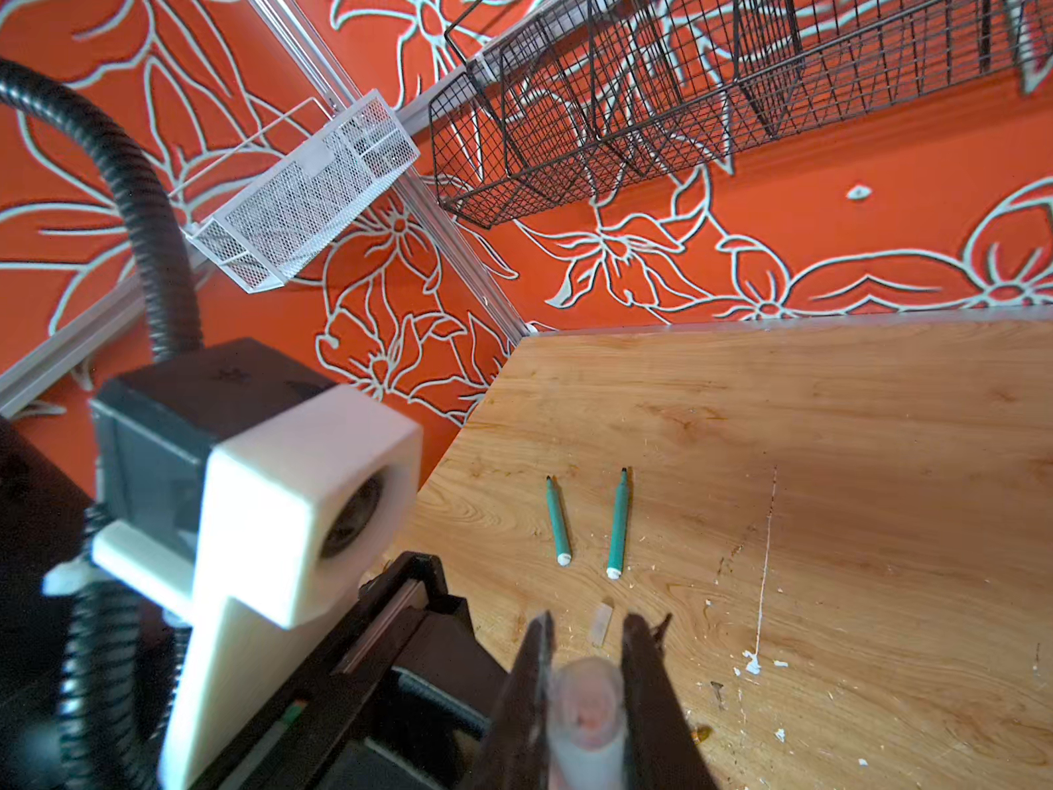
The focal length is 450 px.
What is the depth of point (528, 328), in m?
0.92
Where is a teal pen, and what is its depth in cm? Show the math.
Pixel: (621, 493)
Opposite edges: (613, 579), (627, 469)
Size in the image = √((627 − 613)² + (579 − 469)²) = 111 px
Actual size ≈ 12.0 cm
Depth = focal length × actual size ÷ size in the image = 450 × 12.0 ÷ 111 = 48.6 cm
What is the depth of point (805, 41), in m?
0.37
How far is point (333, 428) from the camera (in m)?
0.08
